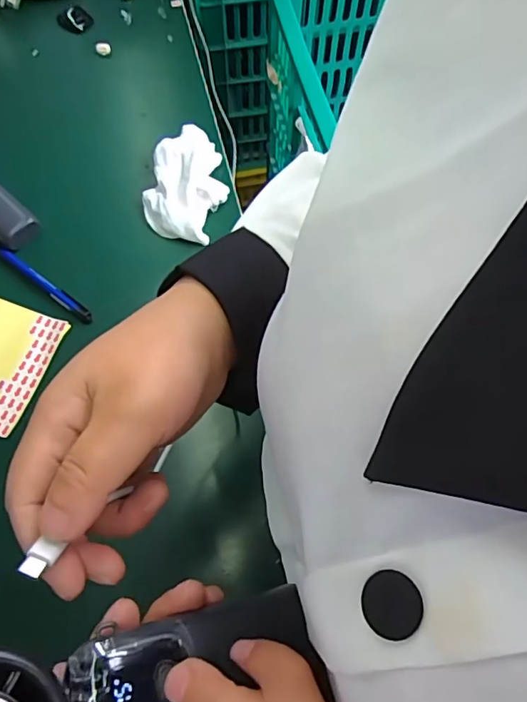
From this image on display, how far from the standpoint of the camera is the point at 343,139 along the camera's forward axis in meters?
0.182

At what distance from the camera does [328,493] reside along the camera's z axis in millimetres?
162

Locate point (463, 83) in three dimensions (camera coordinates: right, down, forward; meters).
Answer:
(0.059, -0.079, 0.162)

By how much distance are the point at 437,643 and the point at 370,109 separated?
0.164 meters

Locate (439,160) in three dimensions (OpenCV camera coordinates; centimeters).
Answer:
(5.3, -5.7, 16.3)

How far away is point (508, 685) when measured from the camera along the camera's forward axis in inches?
4.82

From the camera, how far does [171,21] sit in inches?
26.46

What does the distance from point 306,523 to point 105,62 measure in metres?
0.655

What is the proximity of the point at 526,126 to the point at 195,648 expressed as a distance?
0.198 meters

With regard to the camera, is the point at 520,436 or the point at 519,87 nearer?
the point at 520,436

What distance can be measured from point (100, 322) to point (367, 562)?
1.318ft

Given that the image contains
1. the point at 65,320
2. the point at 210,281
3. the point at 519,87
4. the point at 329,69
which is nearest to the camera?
the point at 519,87

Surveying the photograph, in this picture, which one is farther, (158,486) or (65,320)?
(65,320)

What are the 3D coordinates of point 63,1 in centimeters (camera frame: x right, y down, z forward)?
(-25.2, -43.5, 67.6)

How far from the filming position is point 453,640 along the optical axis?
13.5 centimetres

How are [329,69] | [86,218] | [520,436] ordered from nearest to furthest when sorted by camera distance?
1. [520,436]
2. [86,218]
3. [329,69]

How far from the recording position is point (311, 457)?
16.7 centimetres

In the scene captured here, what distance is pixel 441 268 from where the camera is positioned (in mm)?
154

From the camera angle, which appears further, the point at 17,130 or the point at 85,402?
the point at 17,130

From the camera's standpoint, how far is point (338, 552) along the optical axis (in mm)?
159

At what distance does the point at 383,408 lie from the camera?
15.6 centimetres

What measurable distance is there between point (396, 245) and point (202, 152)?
45.4cm

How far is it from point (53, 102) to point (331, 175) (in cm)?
55.2
